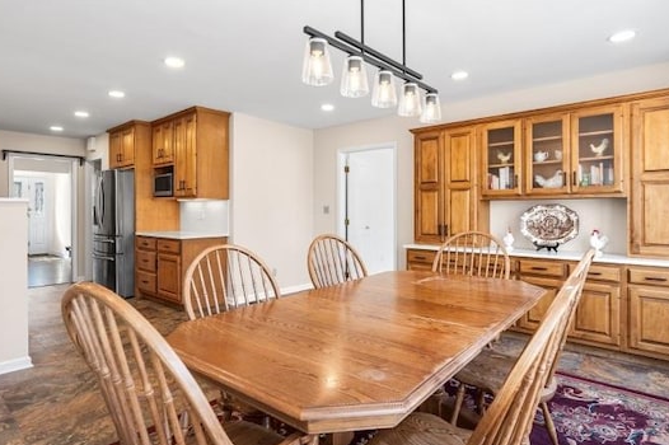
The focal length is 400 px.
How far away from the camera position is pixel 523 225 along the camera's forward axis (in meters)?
3.85

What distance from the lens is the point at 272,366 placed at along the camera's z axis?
1138 mm

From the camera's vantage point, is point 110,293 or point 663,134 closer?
point 110,293

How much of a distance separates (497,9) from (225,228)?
380 cm

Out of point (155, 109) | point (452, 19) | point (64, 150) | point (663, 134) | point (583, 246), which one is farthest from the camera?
point (64, 150)

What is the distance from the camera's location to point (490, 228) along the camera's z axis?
407 centimetres

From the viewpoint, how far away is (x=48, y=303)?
203 inches

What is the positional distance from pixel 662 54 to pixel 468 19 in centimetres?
176

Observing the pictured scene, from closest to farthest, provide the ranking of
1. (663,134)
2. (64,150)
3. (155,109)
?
(663,134), (155,109), (64,150)

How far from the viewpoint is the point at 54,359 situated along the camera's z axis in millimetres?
3269

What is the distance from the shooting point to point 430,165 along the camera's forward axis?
4.18m

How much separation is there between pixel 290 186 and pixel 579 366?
394cm

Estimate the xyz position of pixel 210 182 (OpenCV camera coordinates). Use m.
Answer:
(-1.47, -0.48, 4.75)

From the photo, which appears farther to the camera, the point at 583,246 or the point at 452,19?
the point at 583,246

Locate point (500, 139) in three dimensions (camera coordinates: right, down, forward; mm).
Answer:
(1634, -821, 3789)

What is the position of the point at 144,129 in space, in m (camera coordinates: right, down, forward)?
(-2.53, -1.26, 5.34)

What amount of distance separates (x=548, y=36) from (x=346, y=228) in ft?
11.5

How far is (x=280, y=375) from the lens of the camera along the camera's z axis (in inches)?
42.4

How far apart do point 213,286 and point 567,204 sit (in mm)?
3275

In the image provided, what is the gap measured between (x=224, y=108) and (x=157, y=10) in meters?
2.36

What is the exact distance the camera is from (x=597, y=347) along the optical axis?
318 cm

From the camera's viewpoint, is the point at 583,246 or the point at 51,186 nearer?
the point at 583,246

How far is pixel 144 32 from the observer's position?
103 inches
